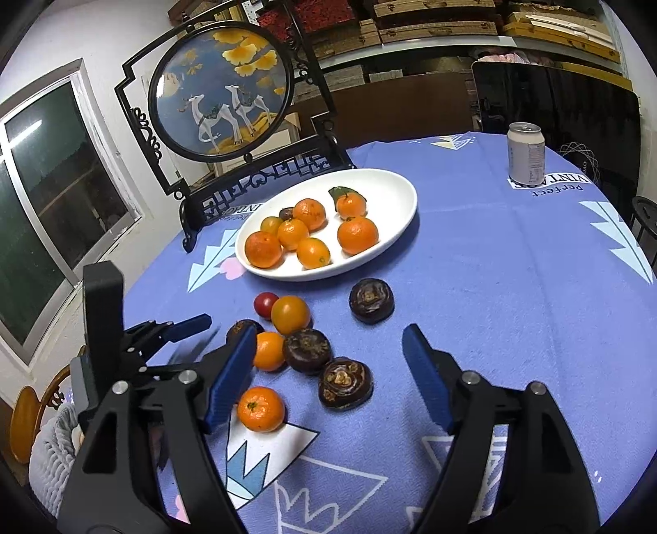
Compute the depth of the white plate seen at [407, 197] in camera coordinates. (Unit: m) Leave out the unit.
0.310
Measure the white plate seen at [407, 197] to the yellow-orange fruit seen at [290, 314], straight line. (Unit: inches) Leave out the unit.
8.2
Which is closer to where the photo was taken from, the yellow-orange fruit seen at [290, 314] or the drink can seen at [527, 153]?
yellow-orange fruit
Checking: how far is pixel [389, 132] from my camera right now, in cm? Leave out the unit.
102.8
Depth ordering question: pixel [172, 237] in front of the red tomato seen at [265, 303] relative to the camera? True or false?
false
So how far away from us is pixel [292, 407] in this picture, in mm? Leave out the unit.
178
